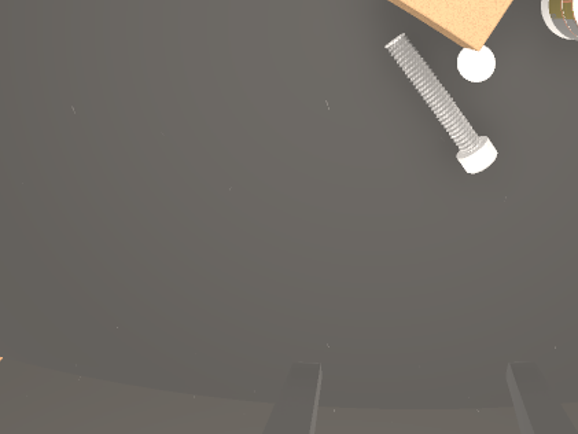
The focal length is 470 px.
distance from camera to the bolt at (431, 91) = 11 inches
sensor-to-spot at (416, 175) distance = 12 inches
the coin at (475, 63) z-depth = 11 inches
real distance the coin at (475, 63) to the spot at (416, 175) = 3 inches
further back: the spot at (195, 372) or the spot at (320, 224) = the spot at (195, 372)
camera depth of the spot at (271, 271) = 14 inches
